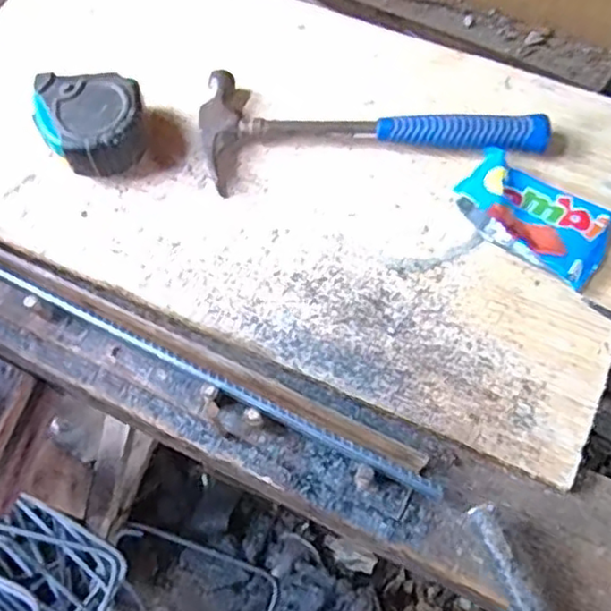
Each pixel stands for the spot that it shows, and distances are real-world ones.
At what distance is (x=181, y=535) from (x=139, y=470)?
0.451 feet

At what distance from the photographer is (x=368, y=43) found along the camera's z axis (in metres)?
0.578

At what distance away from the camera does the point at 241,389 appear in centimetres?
46.2

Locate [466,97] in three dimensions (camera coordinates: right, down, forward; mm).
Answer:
(130, -168, 556)

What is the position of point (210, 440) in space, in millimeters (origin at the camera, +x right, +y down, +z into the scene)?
(-65, 93, 466)

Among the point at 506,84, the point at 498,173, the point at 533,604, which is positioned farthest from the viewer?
the point at 506,84

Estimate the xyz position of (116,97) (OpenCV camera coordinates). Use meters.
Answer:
(-0.139, -0.153, 0.500)

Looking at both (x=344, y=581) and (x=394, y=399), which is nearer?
(x=394, y=399)

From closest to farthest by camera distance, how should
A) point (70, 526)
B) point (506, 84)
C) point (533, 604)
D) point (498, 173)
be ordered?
point (533, 604)
point (498, 173)
point (506, 84)
point (70, 526)

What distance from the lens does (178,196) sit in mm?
523

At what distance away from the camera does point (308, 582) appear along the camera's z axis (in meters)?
1.199

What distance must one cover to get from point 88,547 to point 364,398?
82.0cm

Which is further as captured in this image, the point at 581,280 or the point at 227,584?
the point at 227,584

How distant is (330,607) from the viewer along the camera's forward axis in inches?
46.48

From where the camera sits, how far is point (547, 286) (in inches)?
19.33

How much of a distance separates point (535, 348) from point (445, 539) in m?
0.143

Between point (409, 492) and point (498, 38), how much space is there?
49.5 centimetres

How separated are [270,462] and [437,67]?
0.347 meters

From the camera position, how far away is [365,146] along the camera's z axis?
530mm

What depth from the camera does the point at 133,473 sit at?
3.970ft

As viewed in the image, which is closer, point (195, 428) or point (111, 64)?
point (195, 428)

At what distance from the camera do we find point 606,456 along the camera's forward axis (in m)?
1.307

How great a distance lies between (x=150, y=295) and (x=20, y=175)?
152mm
